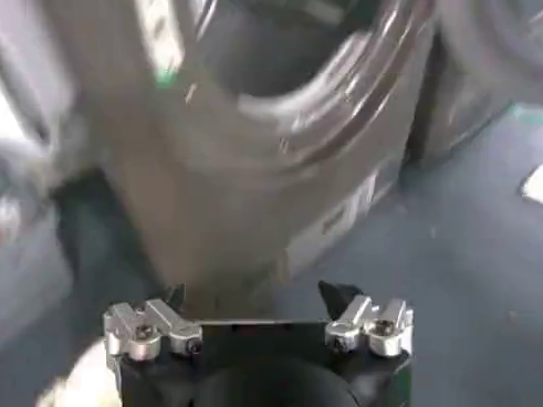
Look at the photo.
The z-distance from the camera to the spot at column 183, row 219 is 46 centimeters.
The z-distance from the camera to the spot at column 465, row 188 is 97 centimeters.
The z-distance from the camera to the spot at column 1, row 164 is 85 centimeters.
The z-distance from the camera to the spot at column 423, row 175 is 102 centimeters.
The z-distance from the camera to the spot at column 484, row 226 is 88 centimeters.
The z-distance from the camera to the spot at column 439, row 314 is 73 centimeters.
